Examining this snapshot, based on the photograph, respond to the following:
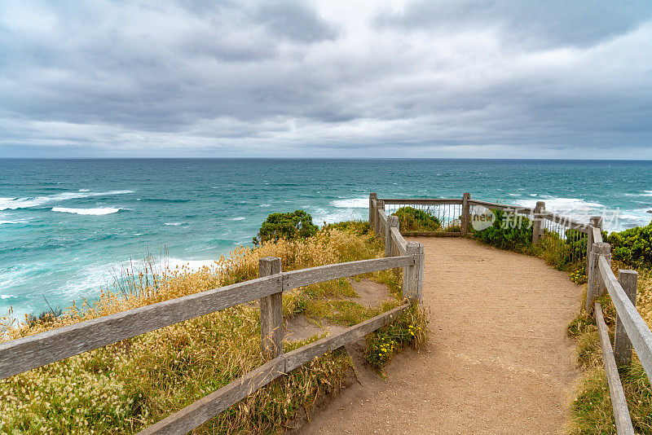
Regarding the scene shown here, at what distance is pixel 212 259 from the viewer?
67.6 feet

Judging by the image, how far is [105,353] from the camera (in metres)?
4.33

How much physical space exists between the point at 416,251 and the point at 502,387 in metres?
2.00

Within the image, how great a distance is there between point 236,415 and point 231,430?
0.43 ft

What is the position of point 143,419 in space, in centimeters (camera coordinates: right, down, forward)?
(-167, 184, 322)

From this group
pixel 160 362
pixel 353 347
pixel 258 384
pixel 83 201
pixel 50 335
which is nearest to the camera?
pixel 50 335

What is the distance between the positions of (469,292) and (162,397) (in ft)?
19.8

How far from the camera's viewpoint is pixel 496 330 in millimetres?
5730

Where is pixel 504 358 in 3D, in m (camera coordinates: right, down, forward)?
(2.51, 1.98, 4.96)

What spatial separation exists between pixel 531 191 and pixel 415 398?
64.6m

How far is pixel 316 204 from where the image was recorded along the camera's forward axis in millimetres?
45156

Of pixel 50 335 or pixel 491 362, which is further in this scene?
pixel 491 362

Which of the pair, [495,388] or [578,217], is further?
[578,217]

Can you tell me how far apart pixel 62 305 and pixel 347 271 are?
14797mm

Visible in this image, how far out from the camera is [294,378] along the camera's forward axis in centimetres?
382

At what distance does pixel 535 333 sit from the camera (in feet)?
18.3

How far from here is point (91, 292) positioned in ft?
50.3

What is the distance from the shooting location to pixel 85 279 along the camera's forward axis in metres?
17.4

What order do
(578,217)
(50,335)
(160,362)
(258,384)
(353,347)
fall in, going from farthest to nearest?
(578,217) > (353,347) > (160,362) > (258,384) > (50,335)

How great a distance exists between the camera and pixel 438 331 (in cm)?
566

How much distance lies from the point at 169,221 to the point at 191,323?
33.0m

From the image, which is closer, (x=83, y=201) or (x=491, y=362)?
(x=491, y=362)

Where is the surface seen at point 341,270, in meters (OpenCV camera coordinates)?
(0.19, 0.64, 4.22)
